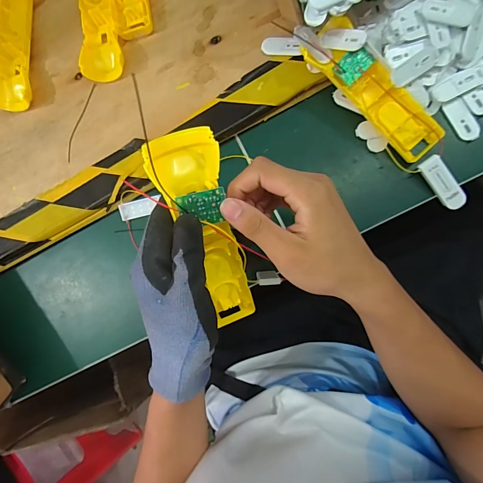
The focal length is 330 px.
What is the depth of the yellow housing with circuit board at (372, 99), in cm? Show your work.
Edges: (318, 31), (433, 147)
Physical span ≈ 16.4 cm
Span in pixels = sqrt((433 - 318)^2 + (147 - 31)^2) = 163 px
Depth = focal length * physical span / span in pixels = 330 * 16.4 / 163 = 33.2 cm
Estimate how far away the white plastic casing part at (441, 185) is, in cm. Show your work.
Edges: (426, 159), (460, 208)
Physical span ≈ 5.9 cm
Span in pixels = sqrt((460 - 426)^2 + (208 - 159)^2) = 60 px
Depth = focal length * physical span / span in pixels = 330 * 5.9 / 60 = 32.5 cm
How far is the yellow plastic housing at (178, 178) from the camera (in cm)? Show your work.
Edges: (167, 134), (252, 314)
Physical span ≈ 15.5 cm
Span in pixels = sqrt((252 - 167)^2 + (314 - 134)^2) = 199 px
Depth = focal length * physical span / span in pixels = 330 * 15.5 / 199 = 25.7 cm
